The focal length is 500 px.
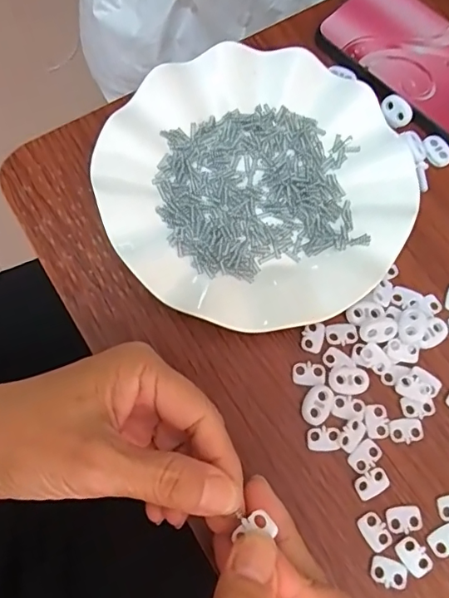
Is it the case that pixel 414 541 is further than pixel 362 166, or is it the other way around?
pixel 362 166

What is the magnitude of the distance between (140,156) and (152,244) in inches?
2.37

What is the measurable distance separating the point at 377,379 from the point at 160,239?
0.15 m

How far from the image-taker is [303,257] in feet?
0.99

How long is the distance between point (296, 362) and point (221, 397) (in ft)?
0.16

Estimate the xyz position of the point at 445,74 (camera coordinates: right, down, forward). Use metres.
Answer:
(0.153, -0.155, 0.342)

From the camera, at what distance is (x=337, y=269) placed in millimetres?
293

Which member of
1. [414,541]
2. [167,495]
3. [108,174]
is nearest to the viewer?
[167,495]

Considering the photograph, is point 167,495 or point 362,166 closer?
point 167,495

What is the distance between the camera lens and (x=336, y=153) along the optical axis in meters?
0.32

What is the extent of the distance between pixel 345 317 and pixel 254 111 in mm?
148

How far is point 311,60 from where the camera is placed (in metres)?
0.32

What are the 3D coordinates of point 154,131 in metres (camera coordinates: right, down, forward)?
(-0.045, -0.106, 0.313)

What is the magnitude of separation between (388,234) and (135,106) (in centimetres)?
17.5

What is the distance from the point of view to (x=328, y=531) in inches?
10.49

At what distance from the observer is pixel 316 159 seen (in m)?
0.32

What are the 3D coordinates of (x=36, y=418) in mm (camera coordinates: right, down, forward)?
(-74, 47, 195)

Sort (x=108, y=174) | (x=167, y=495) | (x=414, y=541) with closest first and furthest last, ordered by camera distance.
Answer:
(x=167, y=495) < (x=414, y=541) < (x=108, y=174)

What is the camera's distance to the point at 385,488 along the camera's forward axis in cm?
27.1

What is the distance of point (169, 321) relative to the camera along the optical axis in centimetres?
29.3

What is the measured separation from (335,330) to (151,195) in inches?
5.44

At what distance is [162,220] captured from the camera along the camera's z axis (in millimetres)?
299

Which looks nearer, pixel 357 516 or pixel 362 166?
pixel 357 516
